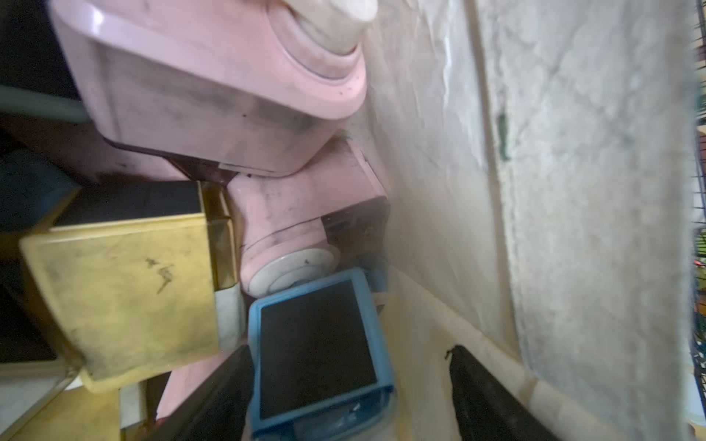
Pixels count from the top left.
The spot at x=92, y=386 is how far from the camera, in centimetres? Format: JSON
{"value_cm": 9.5}

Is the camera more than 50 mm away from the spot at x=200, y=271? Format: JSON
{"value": true}

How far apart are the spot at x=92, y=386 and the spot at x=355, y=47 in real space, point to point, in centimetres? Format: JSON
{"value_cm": 15.1}

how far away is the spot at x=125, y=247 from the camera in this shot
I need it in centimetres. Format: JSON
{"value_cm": 8.6}

